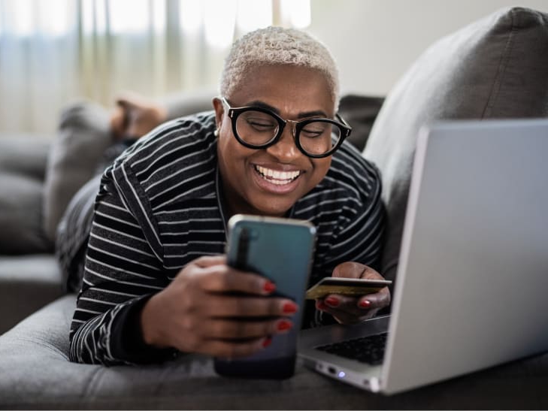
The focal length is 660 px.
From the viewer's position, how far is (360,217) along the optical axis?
127 centimetres

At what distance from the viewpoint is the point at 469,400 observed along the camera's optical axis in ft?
2.48

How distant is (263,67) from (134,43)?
2.04m

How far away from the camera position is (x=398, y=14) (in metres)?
2.26

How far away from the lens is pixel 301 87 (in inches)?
41.0

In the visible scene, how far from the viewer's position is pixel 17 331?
3.75 feet

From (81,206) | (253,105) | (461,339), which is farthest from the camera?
(81,206)

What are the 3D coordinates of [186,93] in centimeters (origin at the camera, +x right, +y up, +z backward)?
(-30, 38, -228)

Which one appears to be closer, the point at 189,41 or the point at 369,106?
the point at 369,106

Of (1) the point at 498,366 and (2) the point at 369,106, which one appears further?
(2) the point at 369,106

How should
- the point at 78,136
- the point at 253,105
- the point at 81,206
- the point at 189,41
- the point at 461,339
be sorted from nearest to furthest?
the point at 461,339, the point at 253,105, the point at 81,206, the point at 78,136, the point at 189,41

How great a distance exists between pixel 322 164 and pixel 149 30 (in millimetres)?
2019

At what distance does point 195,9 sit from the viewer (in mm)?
2848

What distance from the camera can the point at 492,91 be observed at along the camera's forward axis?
3.81ft

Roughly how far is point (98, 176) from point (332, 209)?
36.4 inches

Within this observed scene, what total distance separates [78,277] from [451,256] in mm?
1136

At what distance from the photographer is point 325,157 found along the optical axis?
1091 millimetres

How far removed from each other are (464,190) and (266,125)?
452 mm

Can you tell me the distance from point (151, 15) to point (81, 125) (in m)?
0.84

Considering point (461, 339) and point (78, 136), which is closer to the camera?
point (461, 339)

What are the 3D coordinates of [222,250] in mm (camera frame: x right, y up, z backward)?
(-86, -76, -1121)

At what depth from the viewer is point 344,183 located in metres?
1.29

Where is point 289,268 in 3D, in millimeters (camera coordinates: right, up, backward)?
(17, -67, -706)
